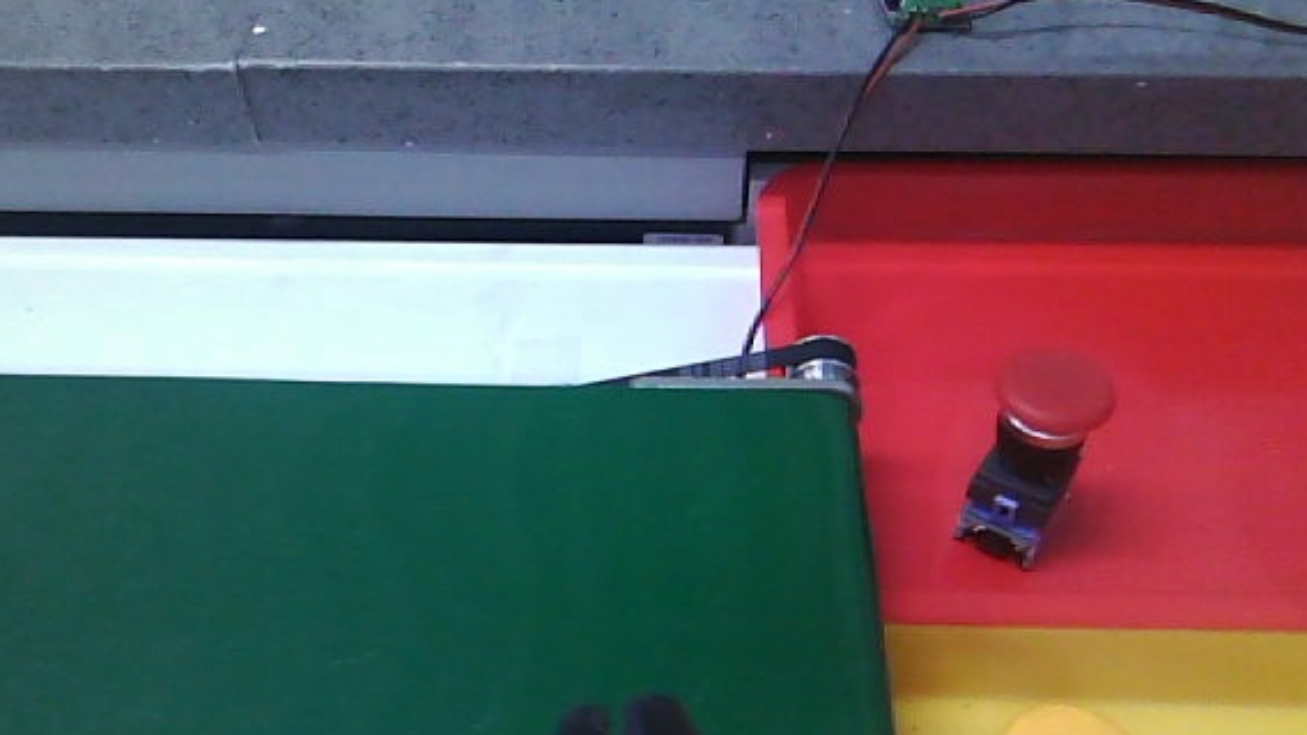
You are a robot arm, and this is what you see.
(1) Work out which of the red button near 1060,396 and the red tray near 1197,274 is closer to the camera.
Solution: That's the red button.
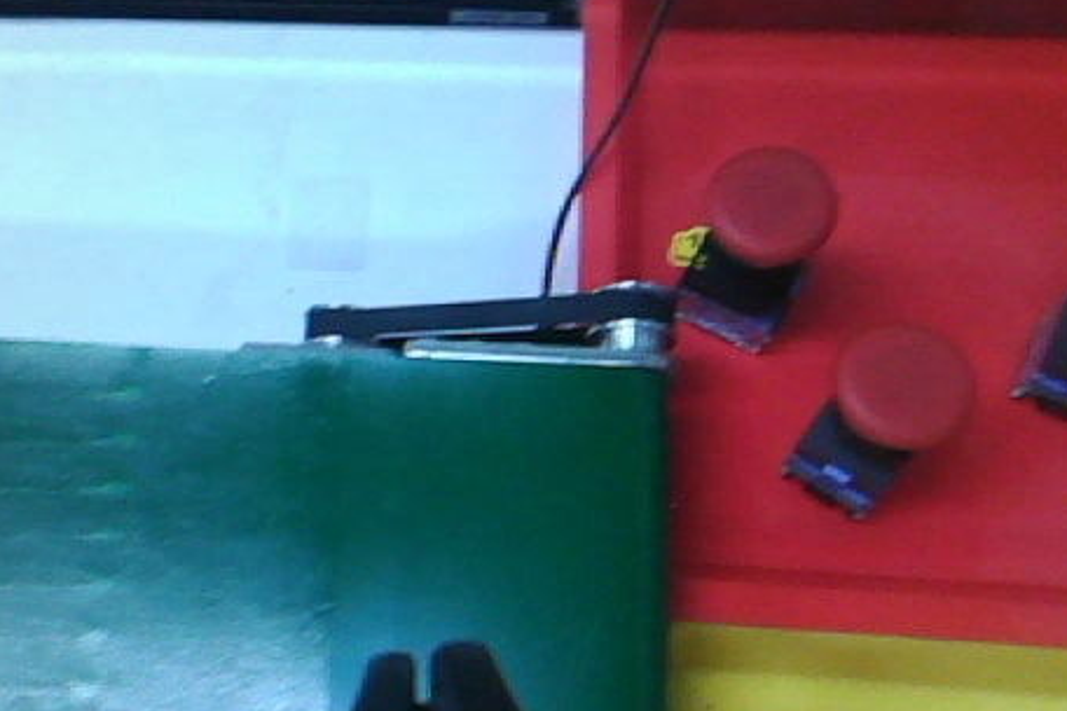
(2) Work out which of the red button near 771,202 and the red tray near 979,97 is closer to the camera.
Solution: That's the red button.
